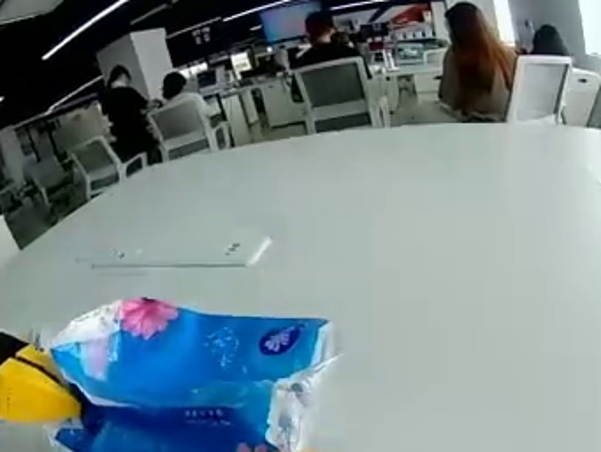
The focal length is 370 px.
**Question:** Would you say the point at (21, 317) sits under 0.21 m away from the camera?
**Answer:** No.

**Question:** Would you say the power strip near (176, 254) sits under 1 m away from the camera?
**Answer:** Yes.

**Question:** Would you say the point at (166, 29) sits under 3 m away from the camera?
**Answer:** No.

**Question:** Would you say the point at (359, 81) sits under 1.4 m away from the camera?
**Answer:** No.

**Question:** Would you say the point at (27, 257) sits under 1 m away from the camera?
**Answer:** Yes.

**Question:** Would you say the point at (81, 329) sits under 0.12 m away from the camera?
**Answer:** No.

